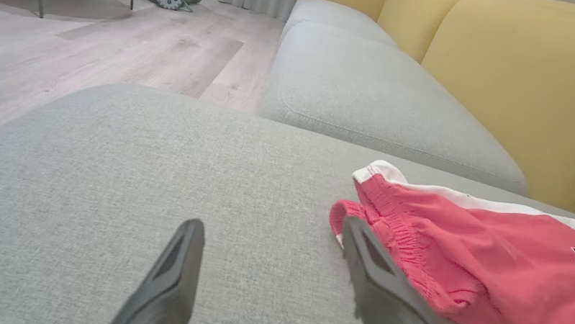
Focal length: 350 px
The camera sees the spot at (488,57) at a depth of 1.1 meters.
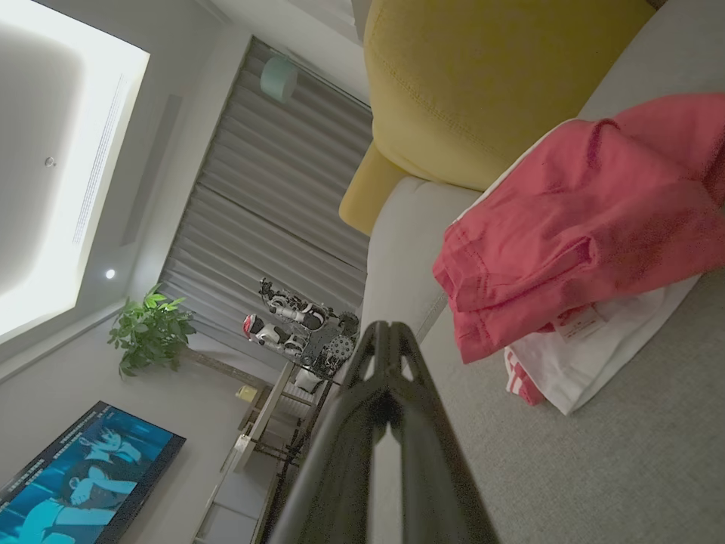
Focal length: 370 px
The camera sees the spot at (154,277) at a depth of 4.0 meters.
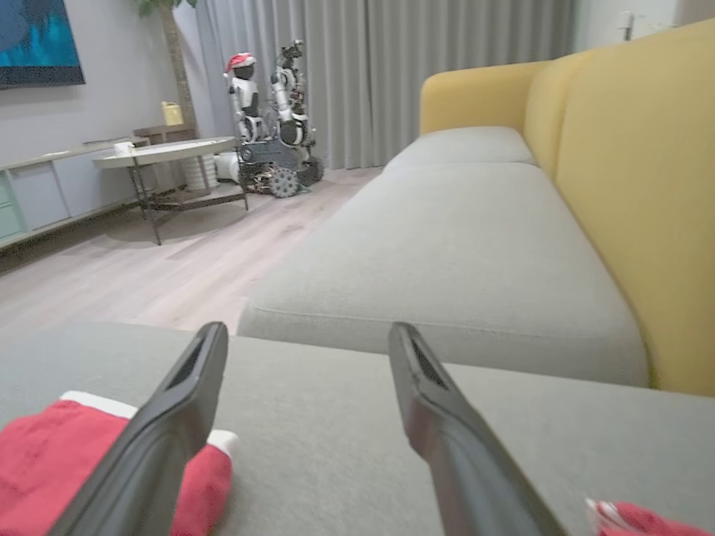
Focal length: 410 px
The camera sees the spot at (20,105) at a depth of 2.1 meters.
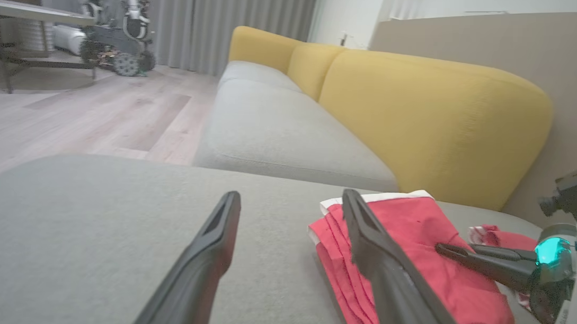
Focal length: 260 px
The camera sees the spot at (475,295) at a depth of 0.2 meters.
